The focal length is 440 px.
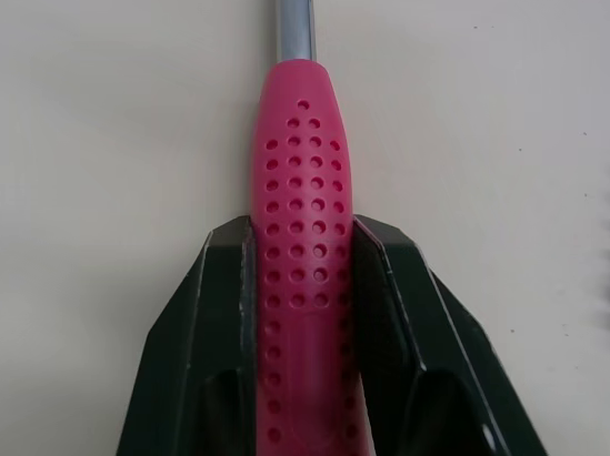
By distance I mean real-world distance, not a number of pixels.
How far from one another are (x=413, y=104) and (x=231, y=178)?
4.7 centimetres

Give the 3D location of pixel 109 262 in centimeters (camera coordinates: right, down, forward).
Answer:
(-4.3, 0.8, 9.5)

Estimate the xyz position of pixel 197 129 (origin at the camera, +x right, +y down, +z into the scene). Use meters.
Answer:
(-0.026, -0.024, 0.103)

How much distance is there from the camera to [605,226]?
0.101 m

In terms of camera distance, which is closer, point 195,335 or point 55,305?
point 195,335

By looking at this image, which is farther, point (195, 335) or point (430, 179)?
point (430, 179)

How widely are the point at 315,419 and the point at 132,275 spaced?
48 mm

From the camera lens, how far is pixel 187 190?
0.320 ft

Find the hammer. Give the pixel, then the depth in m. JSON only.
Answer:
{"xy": [303, 174], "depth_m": 0.088}

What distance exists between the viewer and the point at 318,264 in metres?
0.083

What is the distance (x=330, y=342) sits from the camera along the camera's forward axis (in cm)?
8.0

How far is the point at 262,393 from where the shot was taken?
7.7 cm

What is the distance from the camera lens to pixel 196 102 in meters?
0.105

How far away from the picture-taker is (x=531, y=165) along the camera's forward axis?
0.107m

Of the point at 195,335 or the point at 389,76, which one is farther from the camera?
the point at 389,76

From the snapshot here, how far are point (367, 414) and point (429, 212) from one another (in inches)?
1.73

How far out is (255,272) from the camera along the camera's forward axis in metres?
0.076

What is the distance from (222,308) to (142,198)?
1.88 inches
